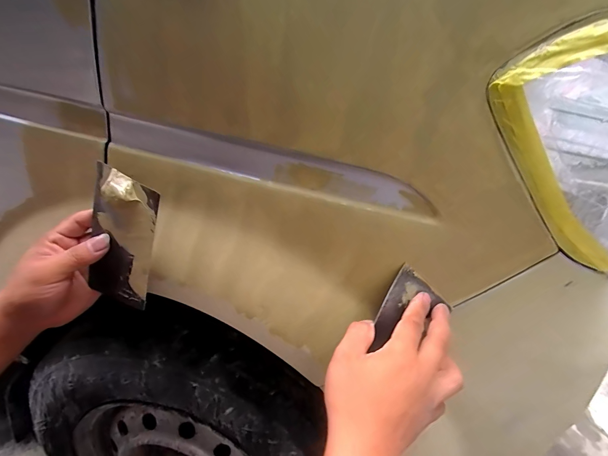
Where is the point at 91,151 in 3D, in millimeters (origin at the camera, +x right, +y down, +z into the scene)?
(-233, -84, 330)

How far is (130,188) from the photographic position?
282mm

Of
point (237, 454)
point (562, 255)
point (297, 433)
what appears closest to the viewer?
point (562, 255)

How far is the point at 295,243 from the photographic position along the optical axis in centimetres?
31.1

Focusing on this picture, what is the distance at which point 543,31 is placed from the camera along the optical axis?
0.222 m

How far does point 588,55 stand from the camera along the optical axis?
21.6 cm

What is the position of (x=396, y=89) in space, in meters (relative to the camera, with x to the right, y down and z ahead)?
(0.080, -0.120, 0.257)

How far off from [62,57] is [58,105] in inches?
1.97

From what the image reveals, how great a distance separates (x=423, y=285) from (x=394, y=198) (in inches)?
3.75

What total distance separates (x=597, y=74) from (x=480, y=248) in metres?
0.157

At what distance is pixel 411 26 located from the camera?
9.39 inches

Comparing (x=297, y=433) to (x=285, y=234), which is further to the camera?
(x=297, y=433)

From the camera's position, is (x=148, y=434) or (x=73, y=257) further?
(x=148, y=434)

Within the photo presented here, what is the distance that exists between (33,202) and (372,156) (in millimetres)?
416

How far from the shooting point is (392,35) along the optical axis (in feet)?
0.803

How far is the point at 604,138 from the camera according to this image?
9.10 inches

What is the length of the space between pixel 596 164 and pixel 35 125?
0.555 metres

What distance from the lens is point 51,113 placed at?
0.337 meters

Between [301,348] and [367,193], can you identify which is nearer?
[367,193]

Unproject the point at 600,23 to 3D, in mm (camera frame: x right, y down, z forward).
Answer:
(217, -150, 214)

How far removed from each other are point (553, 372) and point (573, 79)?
0.954ft

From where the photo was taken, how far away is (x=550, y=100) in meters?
0.228

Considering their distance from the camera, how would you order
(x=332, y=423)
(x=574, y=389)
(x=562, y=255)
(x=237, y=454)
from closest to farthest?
(x=332, y=423), (x=562, y=255), (x=574, y=389), (x=237, y=454)
